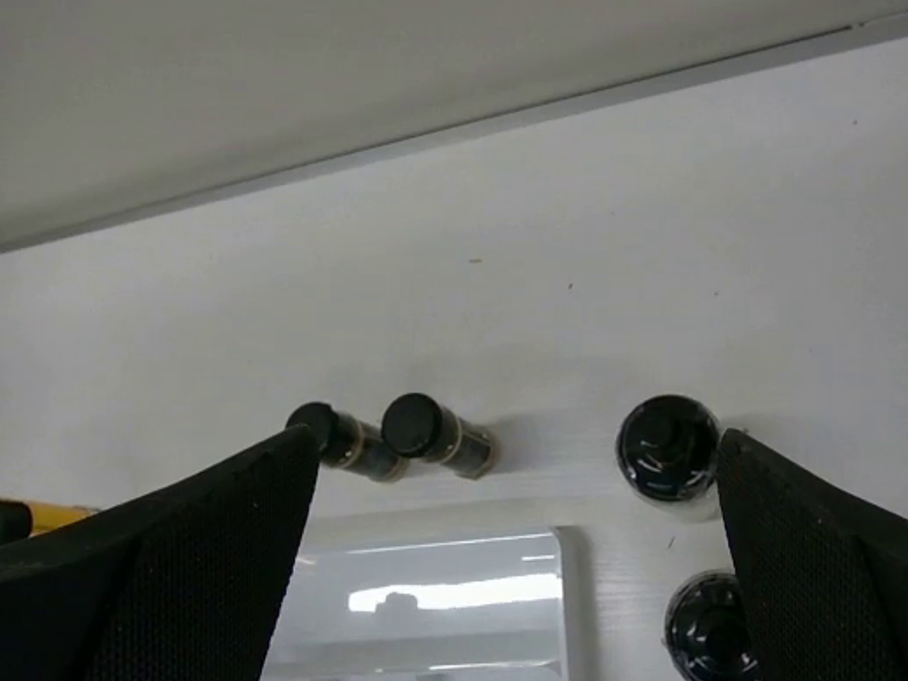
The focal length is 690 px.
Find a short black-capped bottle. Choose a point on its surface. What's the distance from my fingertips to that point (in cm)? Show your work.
Where the fingertips would meet: pixel (514, 441), depth ~ 14.9 cm
Short black-capped bottle: pixel (423, 428), depth ~ 41.6 cm
Ahead = object depth - fingertip depth = 41.6 - 14.9 = 26.7 cm
Right of the fingertips ~ -6.6 cm
Down from the fingertips ~ 2.7 cm
Total distance = sqrt(ahead**2 + right**2 + down**2) = sqrt(26.7**2 + (-6.6)**2 + 2.7**2) = 27.6 cm
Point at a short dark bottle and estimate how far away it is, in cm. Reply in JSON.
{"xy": [706, 619], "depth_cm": 32.4}
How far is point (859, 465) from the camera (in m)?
0.43
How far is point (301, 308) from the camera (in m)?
0.60
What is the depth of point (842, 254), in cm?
47.6
